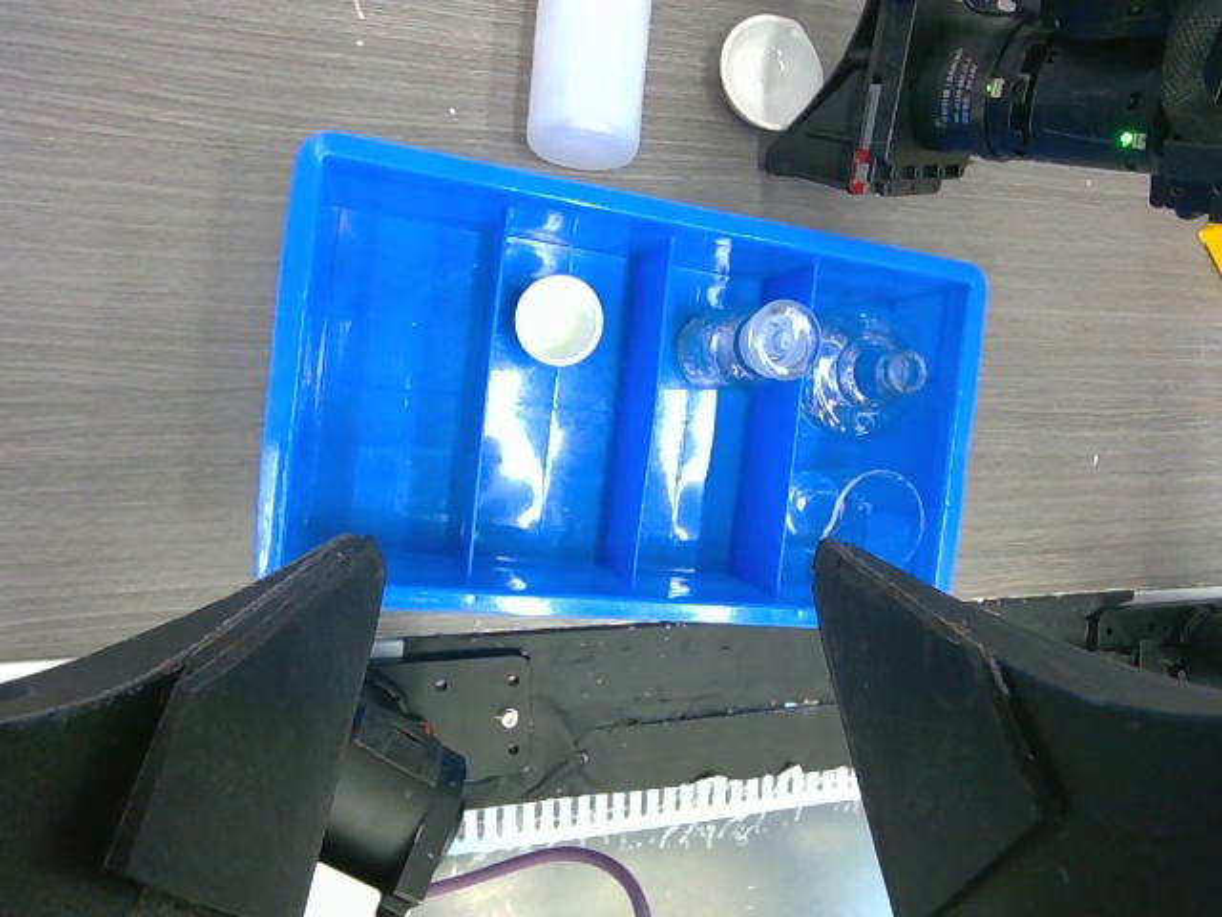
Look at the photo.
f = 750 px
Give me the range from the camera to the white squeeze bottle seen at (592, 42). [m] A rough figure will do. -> approximately 0.37 metres
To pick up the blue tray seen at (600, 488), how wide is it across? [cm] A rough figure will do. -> approximately 19 centimetres
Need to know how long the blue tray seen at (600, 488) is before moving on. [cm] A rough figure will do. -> approximately 35 centimetres
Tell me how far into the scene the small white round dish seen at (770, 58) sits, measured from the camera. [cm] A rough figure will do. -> approximately 43 centimetres
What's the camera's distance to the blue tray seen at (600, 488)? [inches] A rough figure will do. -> approximately 17 inches
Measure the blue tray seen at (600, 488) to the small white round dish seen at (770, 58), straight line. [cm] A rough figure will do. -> approximately 27 centimetres
